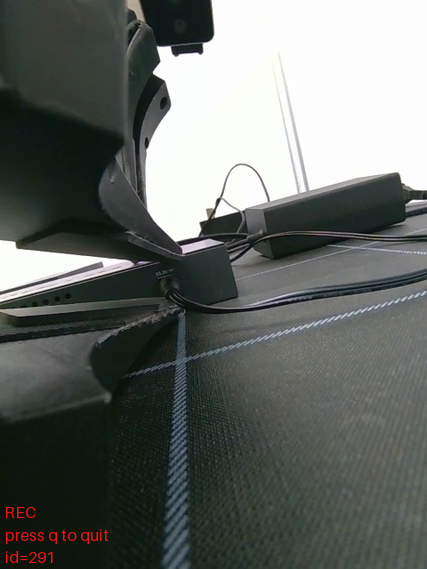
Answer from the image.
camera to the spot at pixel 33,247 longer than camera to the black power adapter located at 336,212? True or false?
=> False
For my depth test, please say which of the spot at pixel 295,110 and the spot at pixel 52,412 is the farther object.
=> The spot at pixel 295,110
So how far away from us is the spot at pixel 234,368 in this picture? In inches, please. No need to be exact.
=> 3 in
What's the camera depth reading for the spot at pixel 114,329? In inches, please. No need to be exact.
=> 3 in
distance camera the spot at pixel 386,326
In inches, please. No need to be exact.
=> 3 in
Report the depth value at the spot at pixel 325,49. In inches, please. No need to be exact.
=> 27 in
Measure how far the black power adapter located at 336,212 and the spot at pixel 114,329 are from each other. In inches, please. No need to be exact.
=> 8 in
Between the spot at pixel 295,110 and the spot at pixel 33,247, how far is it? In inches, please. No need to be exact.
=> 31 in
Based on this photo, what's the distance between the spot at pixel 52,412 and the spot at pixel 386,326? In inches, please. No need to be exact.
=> 3 in
